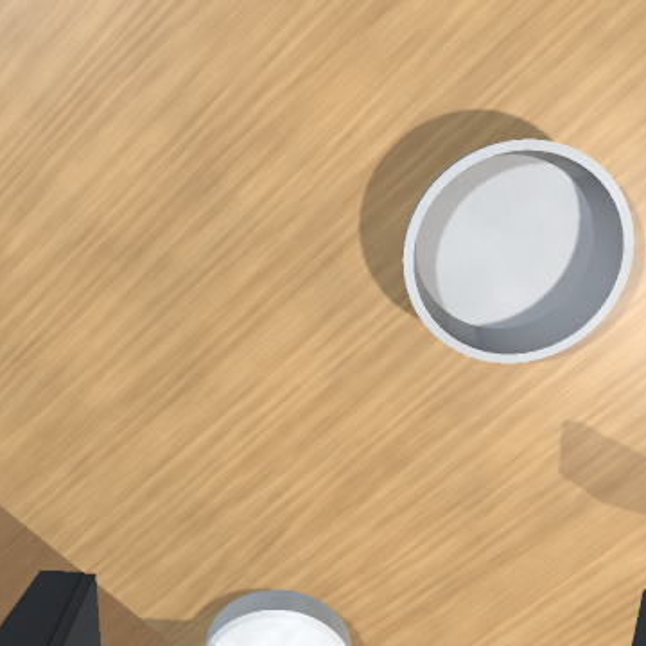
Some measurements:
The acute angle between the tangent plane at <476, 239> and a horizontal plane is 0 degrees.
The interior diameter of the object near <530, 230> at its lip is 10 cm.
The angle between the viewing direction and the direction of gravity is 19 degrees.
